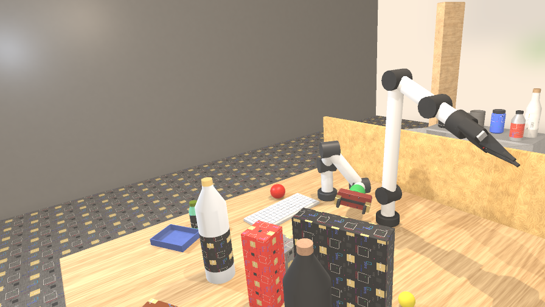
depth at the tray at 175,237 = 122 cm
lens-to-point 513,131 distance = 158 cm
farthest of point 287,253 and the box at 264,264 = Point 287,253
